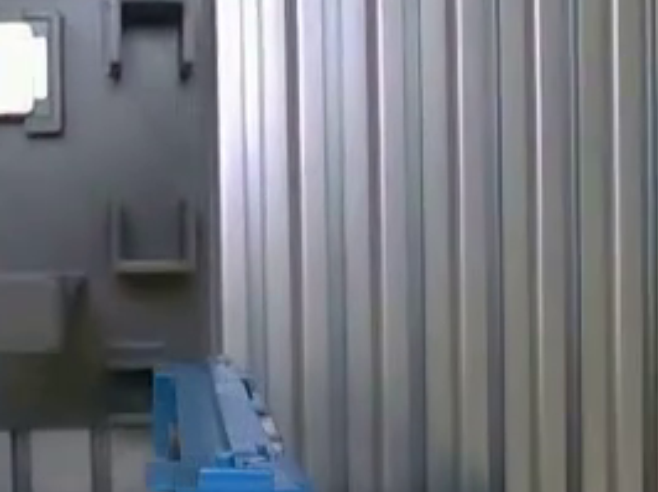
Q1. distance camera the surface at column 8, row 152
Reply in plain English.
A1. It's roughly 17.7 in from the lens.

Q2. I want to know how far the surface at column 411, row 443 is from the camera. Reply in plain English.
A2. Somewhere near 19.6 in.

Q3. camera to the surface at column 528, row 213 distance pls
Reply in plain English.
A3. I'd estimate 20.0 in.

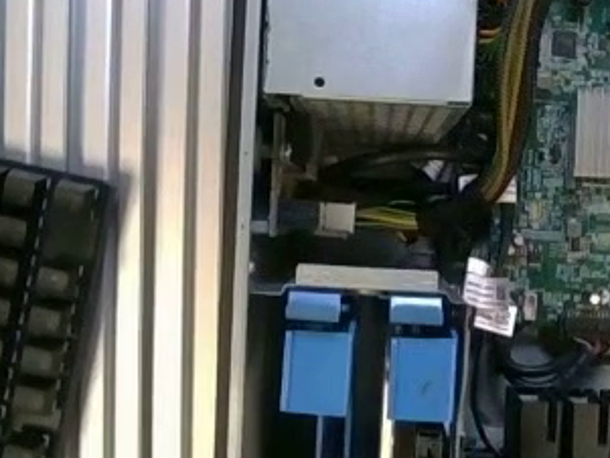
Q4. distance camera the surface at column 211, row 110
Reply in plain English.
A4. It's roughly 16.5 in from the lens.

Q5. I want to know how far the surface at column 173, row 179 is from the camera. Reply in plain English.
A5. Somewhere near 16.6 in.

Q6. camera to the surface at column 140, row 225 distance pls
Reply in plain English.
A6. I'd estimate 16.6 in.

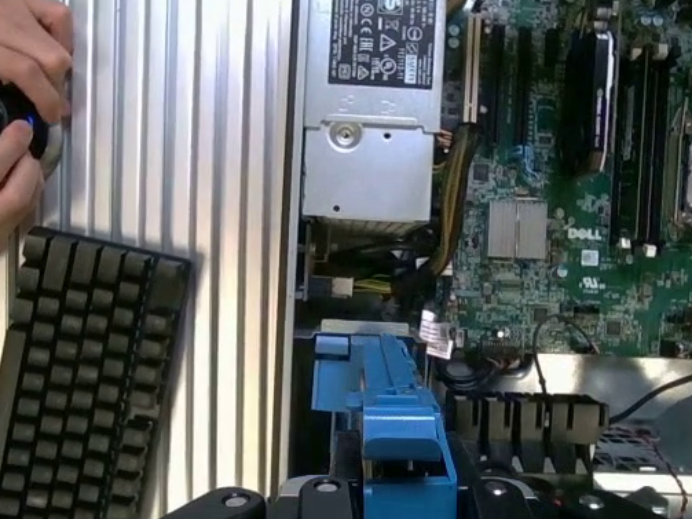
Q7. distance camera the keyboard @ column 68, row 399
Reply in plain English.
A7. It's roughly 15.9 in from the lens.

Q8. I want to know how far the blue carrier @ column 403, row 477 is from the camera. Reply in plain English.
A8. Somewhere near 4.6 in.

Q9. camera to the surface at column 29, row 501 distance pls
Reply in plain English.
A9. I'd estimate 15.8 in.

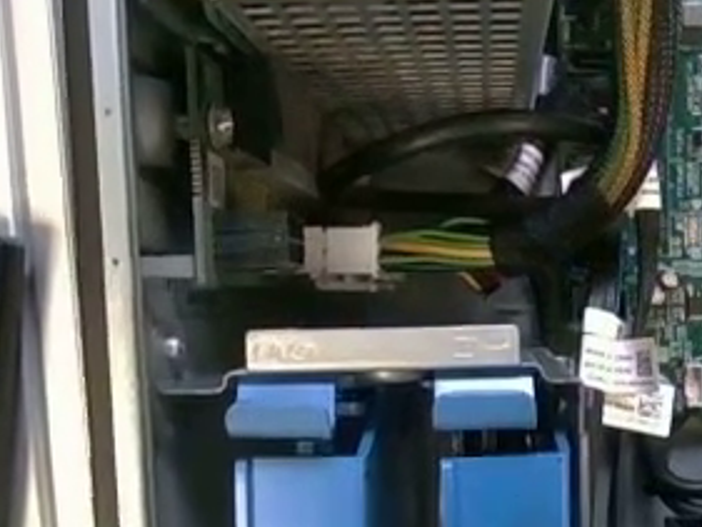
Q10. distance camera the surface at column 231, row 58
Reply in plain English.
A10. It's roughly 7.4 in from the lens.

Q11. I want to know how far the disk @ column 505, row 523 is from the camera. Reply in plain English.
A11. Somewhere near 6.1 in.

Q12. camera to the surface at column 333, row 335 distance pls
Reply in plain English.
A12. I'd estimate 6.4 in.

